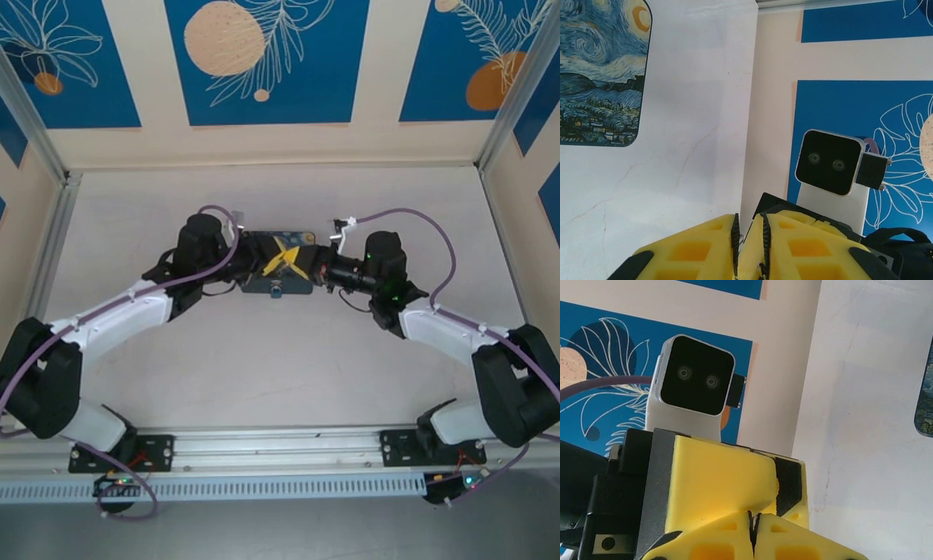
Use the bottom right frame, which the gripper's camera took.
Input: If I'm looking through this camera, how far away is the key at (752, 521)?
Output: Depth: 8.2cm.
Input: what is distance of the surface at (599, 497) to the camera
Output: Roughly 13.4cm from the viewpoint.
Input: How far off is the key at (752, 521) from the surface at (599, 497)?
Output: Around 9.0cm, point to point.
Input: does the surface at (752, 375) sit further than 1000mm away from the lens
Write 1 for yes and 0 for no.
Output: 0
